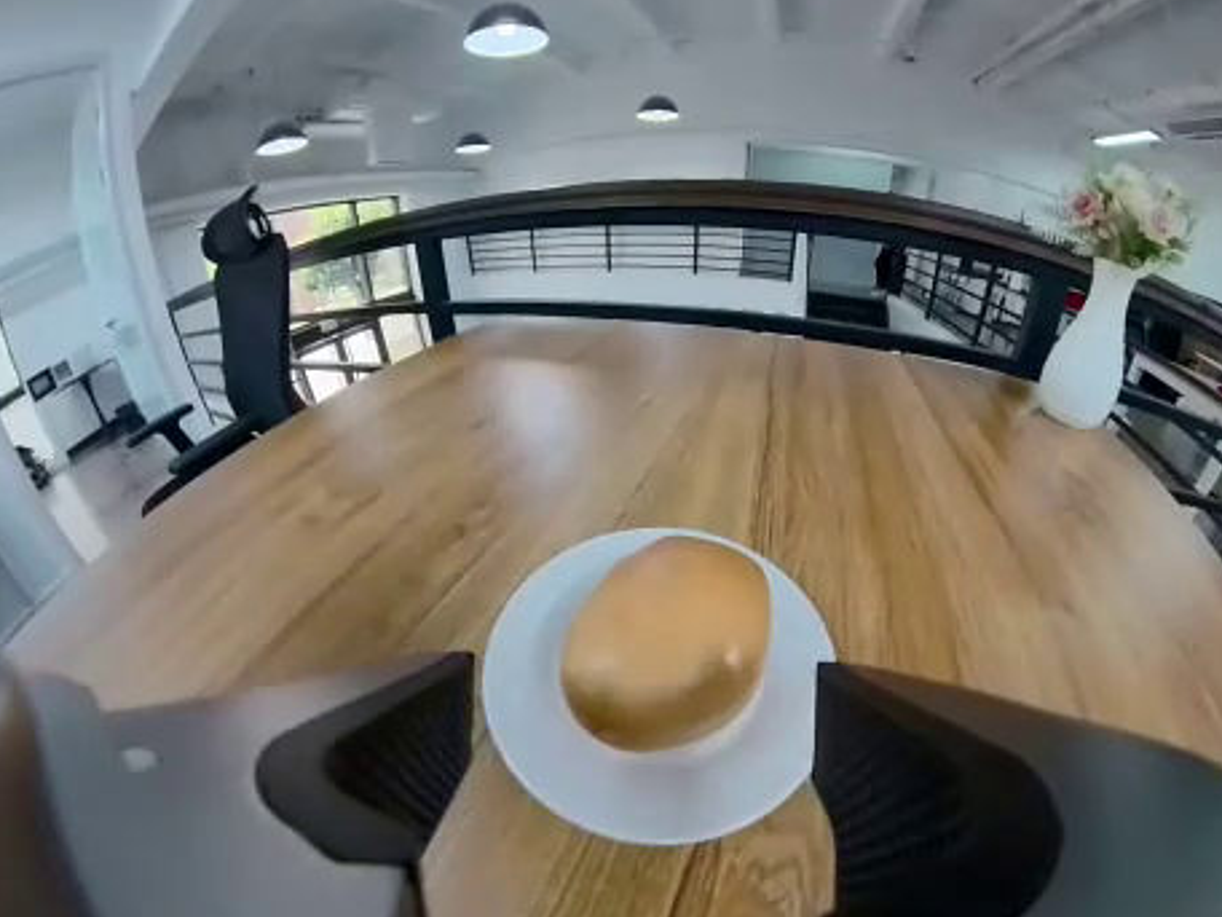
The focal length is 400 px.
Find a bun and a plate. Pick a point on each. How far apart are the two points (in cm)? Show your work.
Bun: pixel (663, 642), depth ≈ 12.4 cm
Plate: pixel (663, 808), depth ≈ 11.8 cm
Difference in the image plane ≈ 6.5 cm
Depth difference = 12.4 - 11.8 = 0.6 cm
Straight-line distance = √(difference in the image plane² + depth difference²) = √(6.5² + 0.6²) = 6.5 cm
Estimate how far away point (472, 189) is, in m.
5.395
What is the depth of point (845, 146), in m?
4.276
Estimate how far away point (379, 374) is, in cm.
50.6
